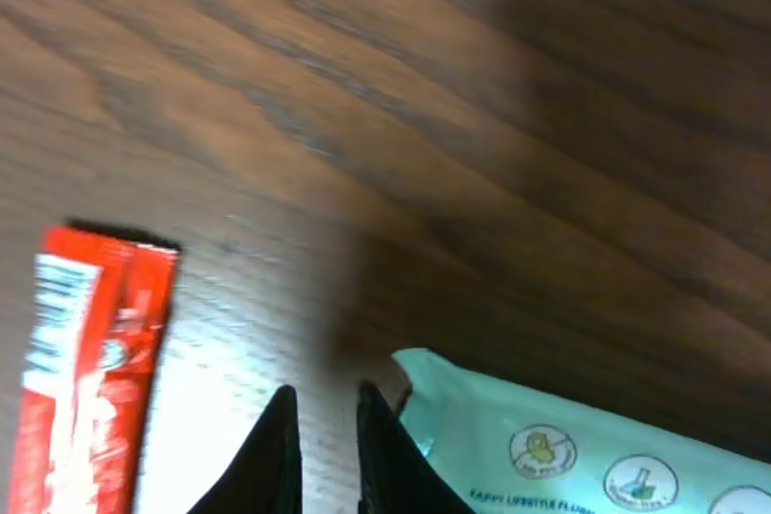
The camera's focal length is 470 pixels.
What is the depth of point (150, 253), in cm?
11.8
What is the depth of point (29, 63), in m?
0.12
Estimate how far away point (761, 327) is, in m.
0.11
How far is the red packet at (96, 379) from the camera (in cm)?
11.8
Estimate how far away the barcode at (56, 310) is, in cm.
11.8
